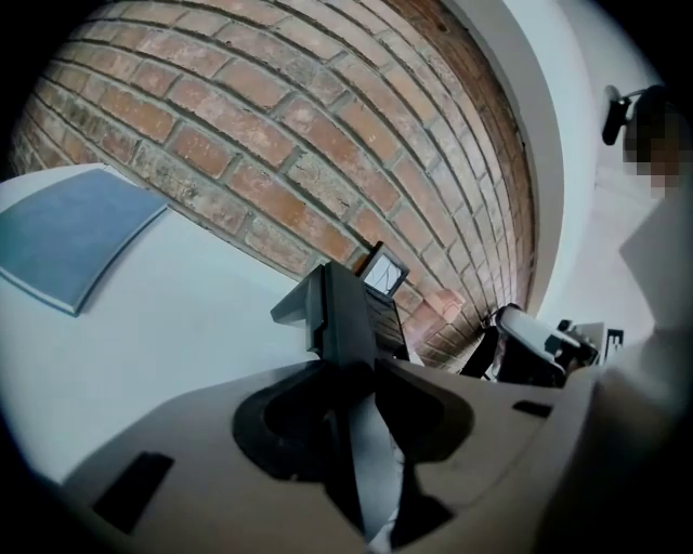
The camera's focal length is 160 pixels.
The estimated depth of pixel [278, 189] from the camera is 20.8 cm.
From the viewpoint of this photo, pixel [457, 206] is 30.5 cm away.
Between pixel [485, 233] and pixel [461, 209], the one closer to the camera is pixel [461, 209].
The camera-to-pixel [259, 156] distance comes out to 17.7 cm.
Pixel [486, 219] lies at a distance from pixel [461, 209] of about 12.2 cm.
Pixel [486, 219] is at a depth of 35.0 cm.
